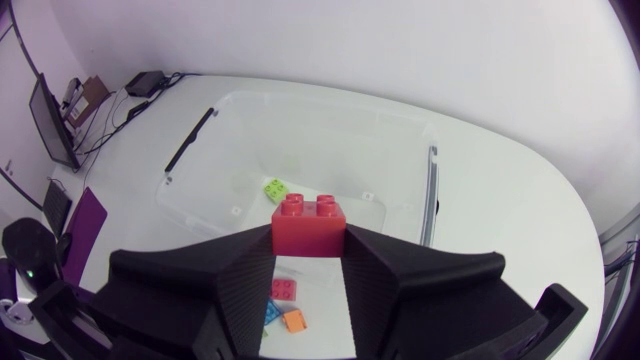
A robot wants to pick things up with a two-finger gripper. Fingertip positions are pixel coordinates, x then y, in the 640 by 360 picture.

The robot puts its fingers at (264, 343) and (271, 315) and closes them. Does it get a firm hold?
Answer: No

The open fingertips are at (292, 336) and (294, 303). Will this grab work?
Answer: Yes

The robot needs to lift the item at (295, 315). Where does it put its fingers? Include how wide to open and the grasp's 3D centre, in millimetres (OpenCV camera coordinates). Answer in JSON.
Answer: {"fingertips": [[280, 323], [311, 317]], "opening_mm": 47, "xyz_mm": [-21, 216, 270]}

